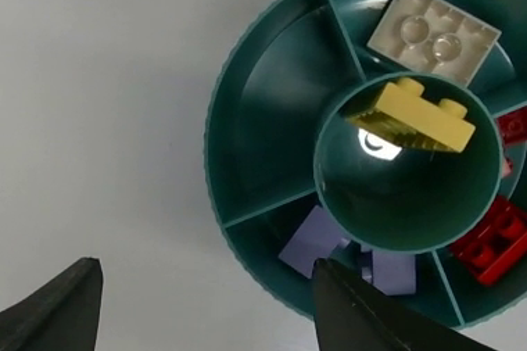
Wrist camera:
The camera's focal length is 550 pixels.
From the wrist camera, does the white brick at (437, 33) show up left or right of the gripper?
right
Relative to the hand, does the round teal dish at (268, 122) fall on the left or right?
right
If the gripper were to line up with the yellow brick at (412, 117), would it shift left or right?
right
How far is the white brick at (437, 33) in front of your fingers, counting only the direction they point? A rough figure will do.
5 in
